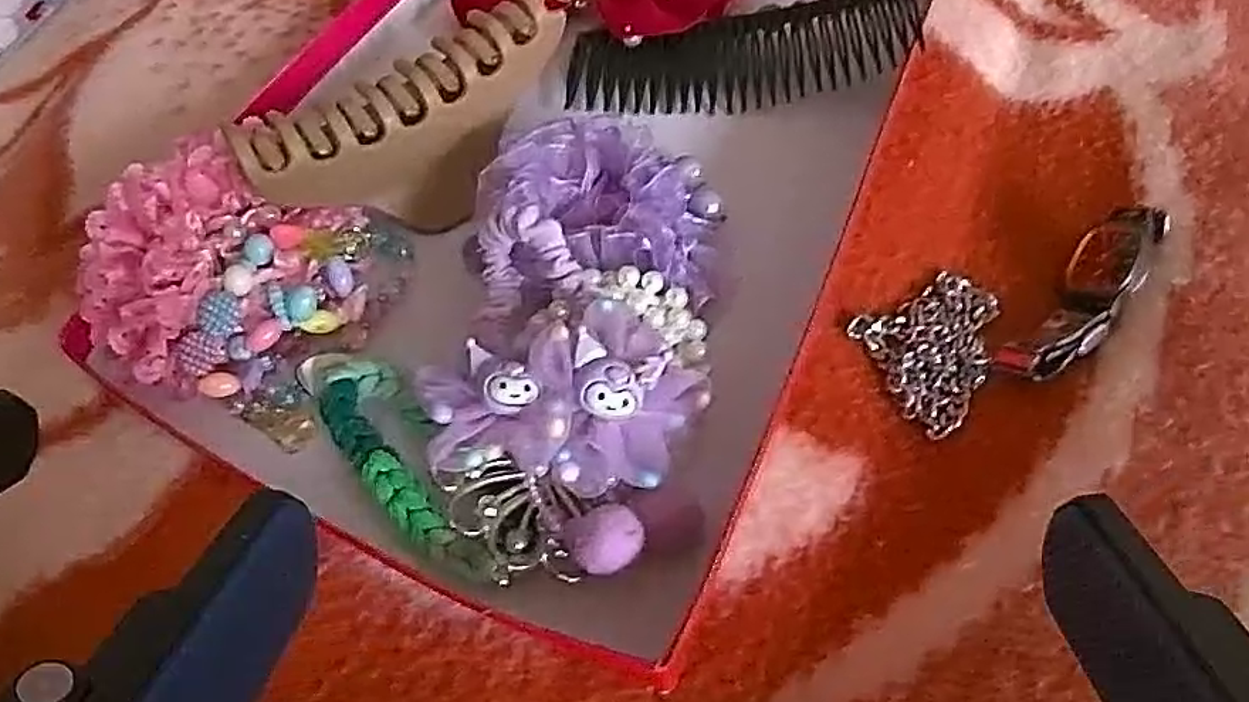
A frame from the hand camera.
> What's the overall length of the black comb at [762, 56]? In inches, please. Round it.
about 5 inches
